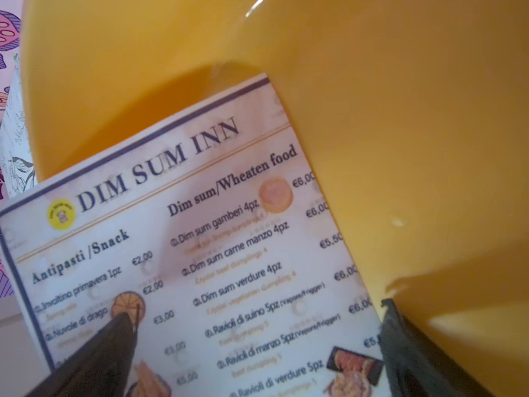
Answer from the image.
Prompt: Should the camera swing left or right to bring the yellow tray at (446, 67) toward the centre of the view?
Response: Right.

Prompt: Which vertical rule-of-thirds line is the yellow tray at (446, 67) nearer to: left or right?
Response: Right.

